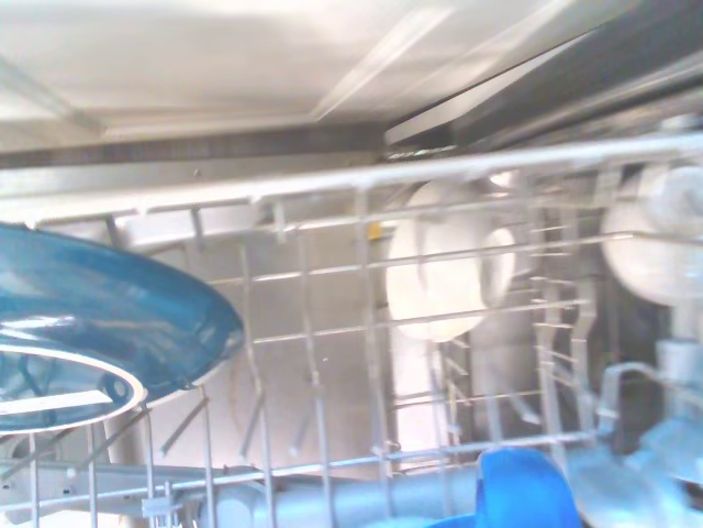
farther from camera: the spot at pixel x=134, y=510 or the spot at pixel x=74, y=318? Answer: The spot at pixel x=134, y=510 is farther.
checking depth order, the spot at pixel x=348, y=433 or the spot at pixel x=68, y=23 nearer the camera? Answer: The closer one is the spot at pixel x=68, y=23.
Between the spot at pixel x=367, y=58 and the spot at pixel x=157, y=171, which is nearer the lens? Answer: The spot at pixel x=367, y=58 is nearer.
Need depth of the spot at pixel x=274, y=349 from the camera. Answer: Somewhere near 657 mm.
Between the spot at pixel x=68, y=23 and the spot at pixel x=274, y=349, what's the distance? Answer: About 397 mm apart.
